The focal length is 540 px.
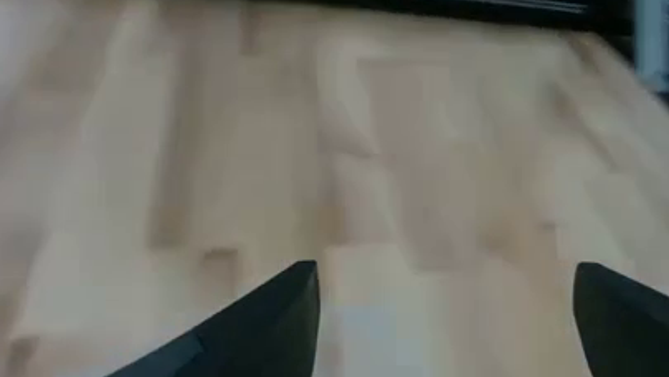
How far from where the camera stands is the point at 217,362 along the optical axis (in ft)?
0.220

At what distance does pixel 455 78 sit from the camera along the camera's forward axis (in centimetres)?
43.2

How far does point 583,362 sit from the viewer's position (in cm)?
25.5

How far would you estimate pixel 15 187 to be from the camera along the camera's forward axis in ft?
0.973

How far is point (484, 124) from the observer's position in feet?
1.276

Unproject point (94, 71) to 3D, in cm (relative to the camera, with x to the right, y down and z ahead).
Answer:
(-15.7, -7.7, 37.7)

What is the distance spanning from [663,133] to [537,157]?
13.7 centimetres

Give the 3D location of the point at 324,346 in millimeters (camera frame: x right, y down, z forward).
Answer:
(-4, 73, 249)

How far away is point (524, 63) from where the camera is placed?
1.522ft

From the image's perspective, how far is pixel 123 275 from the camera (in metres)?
0.264

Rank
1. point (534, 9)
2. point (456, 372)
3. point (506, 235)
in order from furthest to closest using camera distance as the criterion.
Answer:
point (534, 9)
point (506, 235)
point (456, 372)

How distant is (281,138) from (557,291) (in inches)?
7.59

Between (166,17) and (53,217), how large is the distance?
0.214 meters

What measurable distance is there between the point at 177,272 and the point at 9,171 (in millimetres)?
114

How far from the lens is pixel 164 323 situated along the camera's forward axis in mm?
248

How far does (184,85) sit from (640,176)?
33.1cm

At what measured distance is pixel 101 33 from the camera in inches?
16.18

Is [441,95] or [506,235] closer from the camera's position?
[506,235]

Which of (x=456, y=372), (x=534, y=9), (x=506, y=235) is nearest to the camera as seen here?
(x=456, y=372)

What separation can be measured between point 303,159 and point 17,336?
170mm

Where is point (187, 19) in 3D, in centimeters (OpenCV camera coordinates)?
(-11.4, -13.4, 44.2)

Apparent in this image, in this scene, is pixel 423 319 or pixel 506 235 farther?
pixel 506 235
